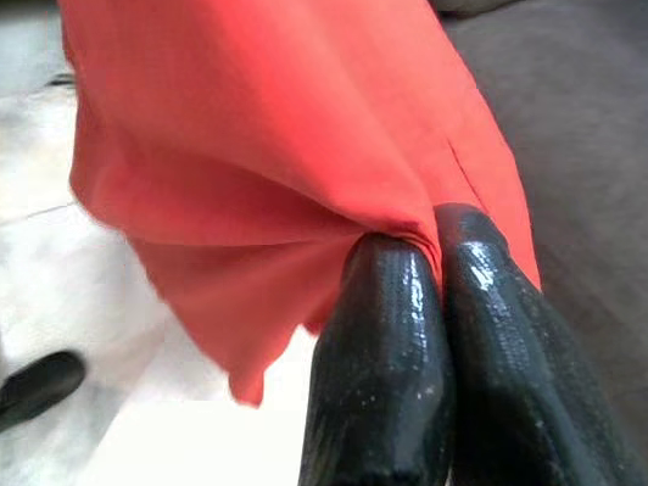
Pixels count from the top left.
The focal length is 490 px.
Which object, point (588, 99) or point (262, 240), has more distance to the camera? Return JSON.
Answer: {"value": "point (588, 99)"}
Tell me the distance from the viewpoint to point (317, 72). Give it in inches. Return JSON.
Answer: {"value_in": 3.4}
Give me the depth of point (236, 65). Give it in inches. Return JSON.
Answer: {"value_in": 3.3}
